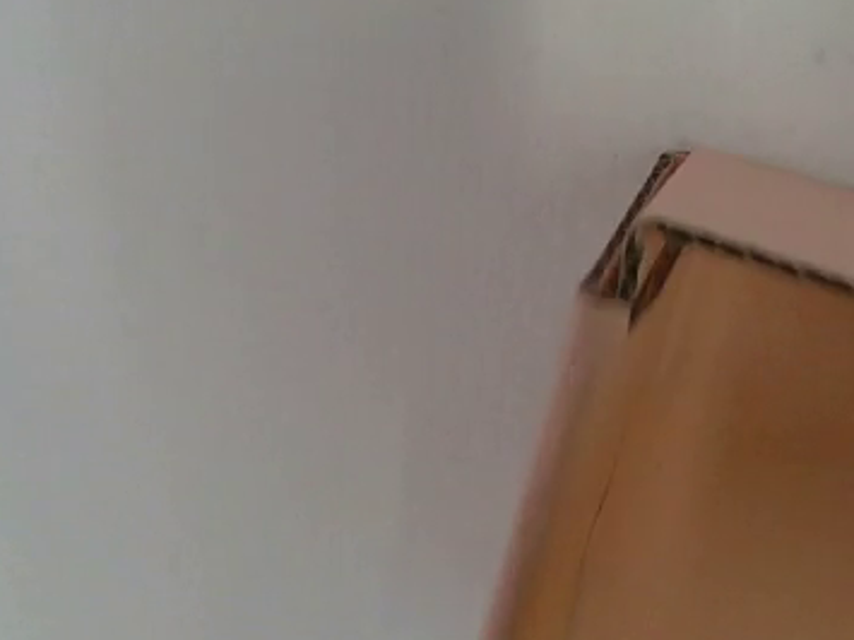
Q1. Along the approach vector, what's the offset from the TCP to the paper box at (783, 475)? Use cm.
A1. 3.2

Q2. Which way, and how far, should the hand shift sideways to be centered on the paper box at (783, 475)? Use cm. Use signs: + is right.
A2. 5.1

